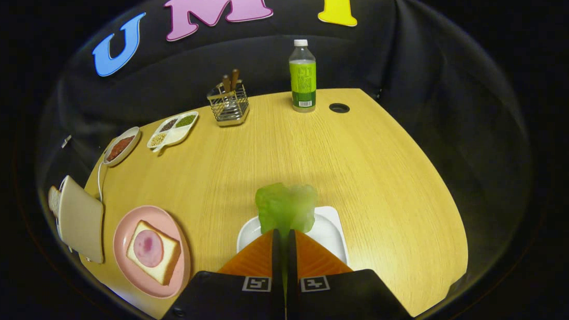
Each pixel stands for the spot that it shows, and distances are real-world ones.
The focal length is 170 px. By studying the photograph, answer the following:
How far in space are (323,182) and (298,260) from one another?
17.8 centimetres

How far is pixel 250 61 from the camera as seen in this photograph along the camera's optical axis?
46.7 cm

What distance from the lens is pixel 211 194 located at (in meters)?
0.259

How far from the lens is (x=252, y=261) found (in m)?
0.086

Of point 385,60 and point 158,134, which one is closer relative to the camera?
point 158,134

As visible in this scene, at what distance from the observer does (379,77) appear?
0.600 meters

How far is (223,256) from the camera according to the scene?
181 mm

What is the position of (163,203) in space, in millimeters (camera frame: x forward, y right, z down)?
(248, -226, 90)

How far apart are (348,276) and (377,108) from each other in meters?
0.473

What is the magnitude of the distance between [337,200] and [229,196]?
166 mm

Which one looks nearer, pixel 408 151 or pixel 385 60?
pixel 408 151

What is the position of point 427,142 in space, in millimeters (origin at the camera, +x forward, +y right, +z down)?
(560, 640, -100)

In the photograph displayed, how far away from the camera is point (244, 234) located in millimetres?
197

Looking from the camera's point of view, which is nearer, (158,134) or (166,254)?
(166,254)

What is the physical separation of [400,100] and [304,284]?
33.44 inches

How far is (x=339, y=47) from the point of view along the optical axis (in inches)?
18.55

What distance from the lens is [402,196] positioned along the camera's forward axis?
0.705 ft
